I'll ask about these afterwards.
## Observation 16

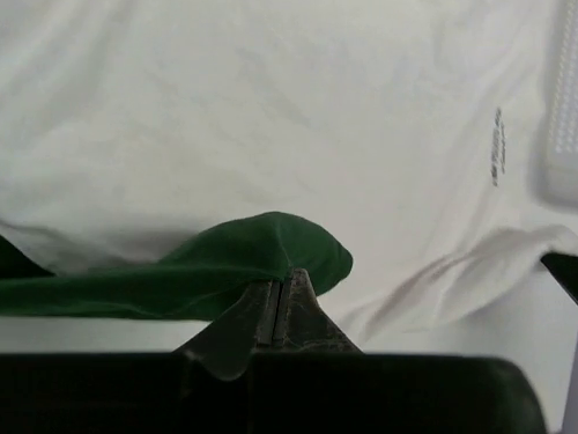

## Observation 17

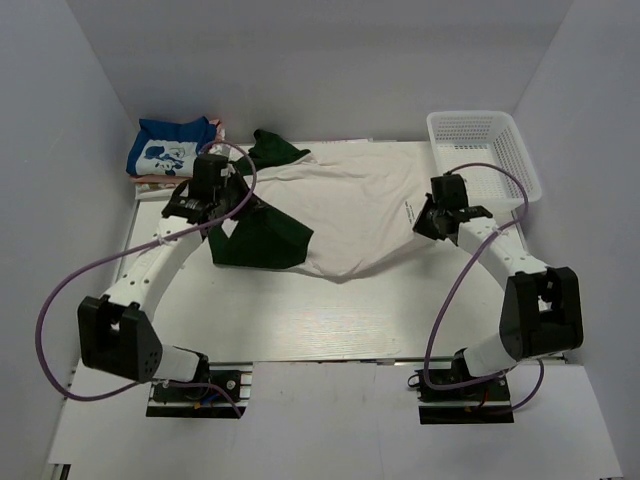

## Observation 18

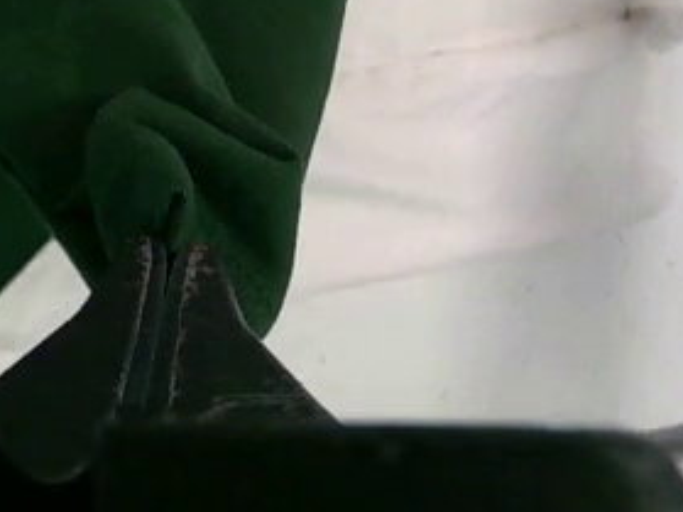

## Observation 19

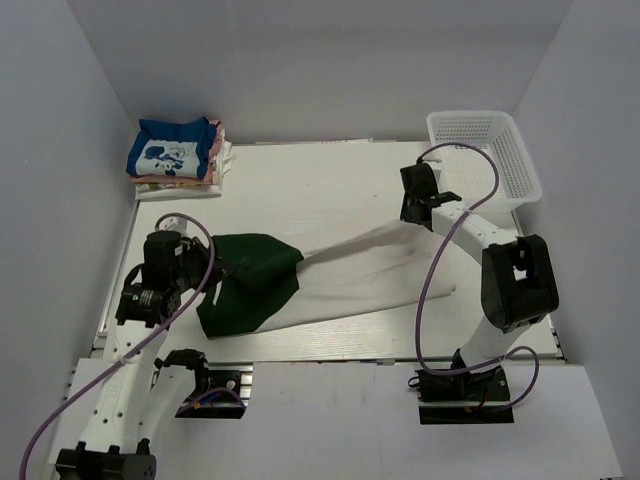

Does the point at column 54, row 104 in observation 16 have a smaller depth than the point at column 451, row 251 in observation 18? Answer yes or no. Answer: Yes.
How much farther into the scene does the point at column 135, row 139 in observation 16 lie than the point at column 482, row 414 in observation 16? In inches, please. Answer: 10.8
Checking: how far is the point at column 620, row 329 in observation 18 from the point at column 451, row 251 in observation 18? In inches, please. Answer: 8.9
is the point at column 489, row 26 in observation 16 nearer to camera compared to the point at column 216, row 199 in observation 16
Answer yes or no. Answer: No.
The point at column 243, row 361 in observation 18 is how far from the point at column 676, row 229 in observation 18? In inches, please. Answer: 26.4
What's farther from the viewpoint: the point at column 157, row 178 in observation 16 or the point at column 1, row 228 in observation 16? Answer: point at column 157, row 178 in observation 16
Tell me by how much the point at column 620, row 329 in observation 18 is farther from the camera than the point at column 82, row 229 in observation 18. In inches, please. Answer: 20.1
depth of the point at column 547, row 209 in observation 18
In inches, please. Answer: 22.7
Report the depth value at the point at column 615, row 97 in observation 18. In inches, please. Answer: 23.7
